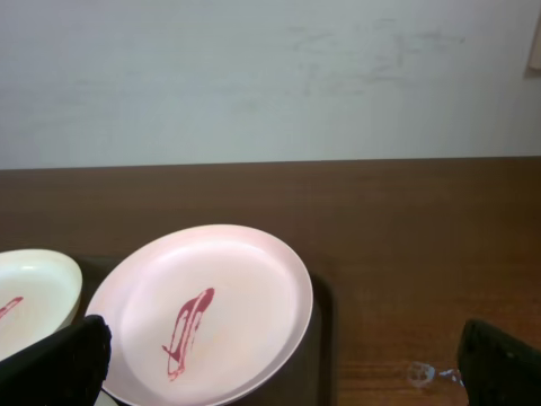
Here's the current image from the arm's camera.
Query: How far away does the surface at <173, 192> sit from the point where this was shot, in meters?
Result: About 0.559m.
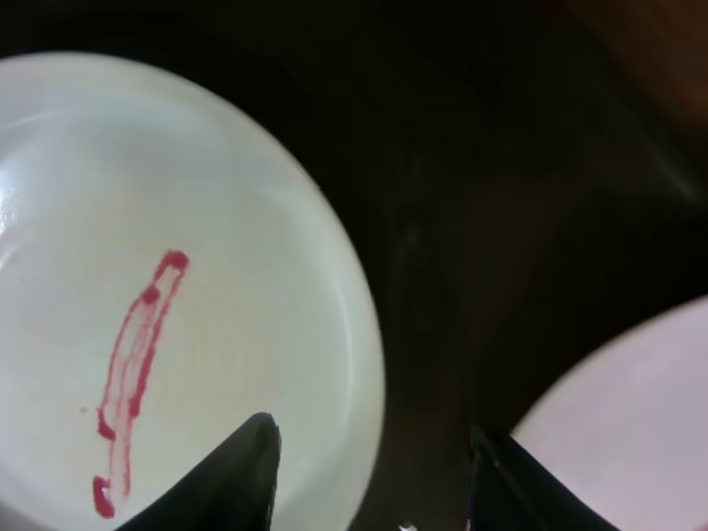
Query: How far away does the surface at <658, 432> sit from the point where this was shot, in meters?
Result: About 0.137m.
